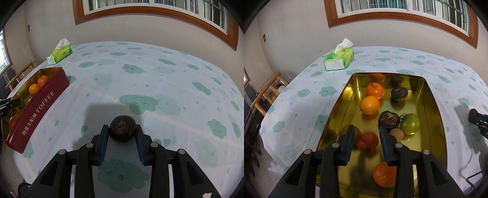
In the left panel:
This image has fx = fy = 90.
the green plastic-wrapped tissue pack located at [60, 54] camera range (centimetres): 36
true distance the green plastic-wrapped tissue pack located at [60, 54] to the spot at pixel [84, 57] (centimetres): 17
the spot at pixel [138, 159]–the spot at pixel [167, 134] distance (centimetres): 6
farther from viewpoint the spot at pixel [167, 134] vs the spot at pixel [58, 103]: spot at pixel [58, 103]
the spot at pixel [84, 57] distance from lens (centimetres): 35
distance to the spot at pixel [98, 37] minus distance to the spot at pixel [195, 69] (centimetres): 46
